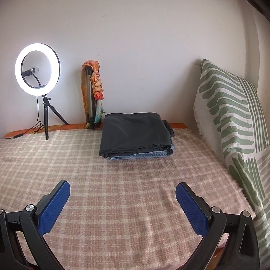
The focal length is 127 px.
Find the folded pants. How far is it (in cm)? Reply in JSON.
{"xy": [134, 132], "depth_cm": 44.9}
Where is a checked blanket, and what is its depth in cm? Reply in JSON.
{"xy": [120, 187], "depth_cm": 33.2}
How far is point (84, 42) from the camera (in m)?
0.438
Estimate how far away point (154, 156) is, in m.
0.430
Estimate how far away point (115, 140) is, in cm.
41.3
